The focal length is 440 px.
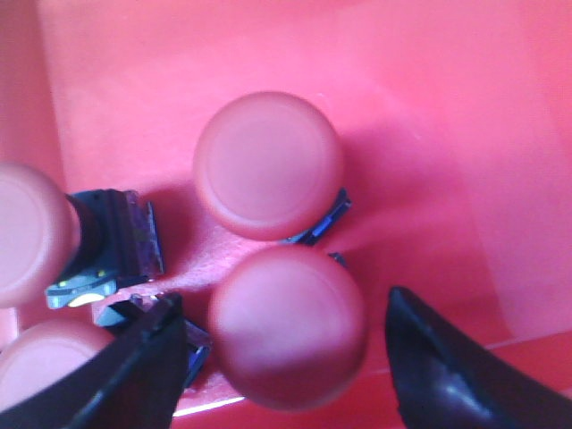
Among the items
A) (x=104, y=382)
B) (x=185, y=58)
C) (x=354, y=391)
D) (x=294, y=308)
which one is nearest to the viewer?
(x=104, y=382)

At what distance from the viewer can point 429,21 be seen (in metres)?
0.19

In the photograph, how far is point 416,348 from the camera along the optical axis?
0.307 ft

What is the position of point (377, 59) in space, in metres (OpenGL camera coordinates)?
(0.040, 0.061, -0.185)

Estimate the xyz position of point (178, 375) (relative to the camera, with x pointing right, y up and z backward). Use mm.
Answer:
(-25, -40, -104)

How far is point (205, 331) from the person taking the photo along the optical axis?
0.17 metres

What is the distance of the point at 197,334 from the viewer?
16.4 centimetres

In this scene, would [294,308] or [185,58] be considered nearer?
[294,308]

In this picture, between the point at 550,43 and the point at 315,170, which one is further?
the point at 550,43

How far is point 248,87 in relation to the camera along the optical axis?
18.9cm

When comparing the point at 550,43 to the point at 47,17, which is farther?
the point at 47,17

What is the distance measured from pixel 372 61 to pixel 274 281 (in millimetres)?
121

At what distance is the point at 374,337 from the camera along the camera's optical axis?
6.71 inches

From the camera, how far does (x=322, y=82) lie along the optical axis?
186mm

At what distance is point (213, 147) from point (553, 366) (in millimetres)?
133

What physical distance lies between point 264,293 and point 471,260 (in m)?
0.10

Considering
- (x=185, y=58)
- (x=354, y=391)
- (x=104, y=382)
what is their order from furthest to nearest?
(x=185, y=58), (x=354, y=391), (x=104, y=382)

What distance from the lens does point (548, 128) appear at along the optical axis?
17.5cm

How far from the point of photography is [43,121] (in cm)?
19.0

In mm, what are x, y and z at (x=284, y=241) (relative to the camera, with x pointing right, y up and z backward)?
(0, -13, -151)

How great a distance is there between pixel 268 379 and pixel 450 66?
14.6cm

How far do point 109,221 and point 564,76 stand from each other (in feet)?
0.60

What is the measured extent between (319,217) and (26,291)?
0.243 ft
